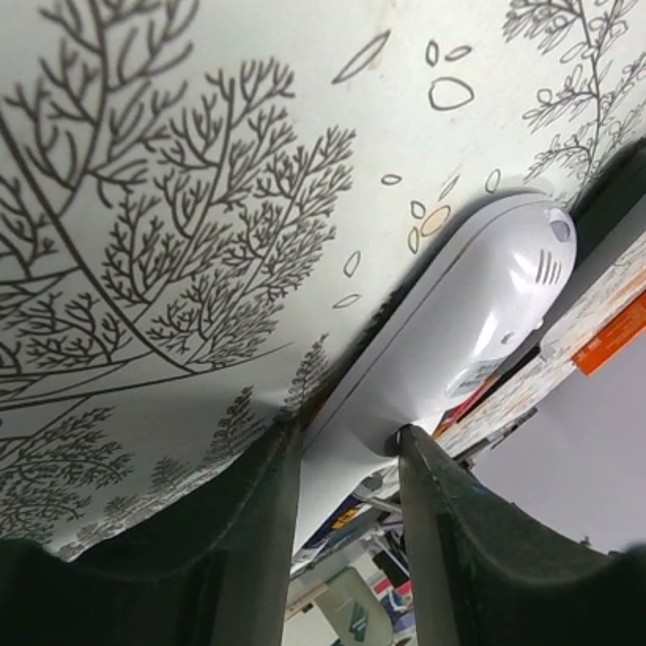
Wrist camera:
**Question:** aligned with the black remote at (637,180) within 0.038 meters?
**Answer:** No

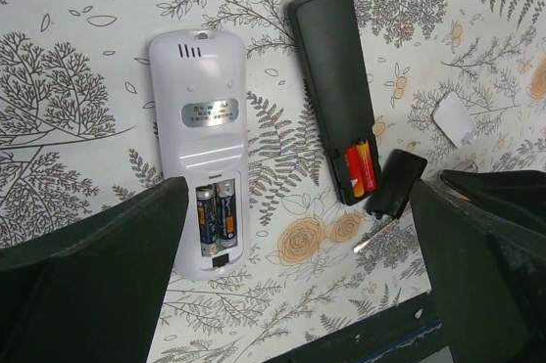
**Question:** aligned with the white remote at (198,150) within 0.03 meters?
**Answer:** No

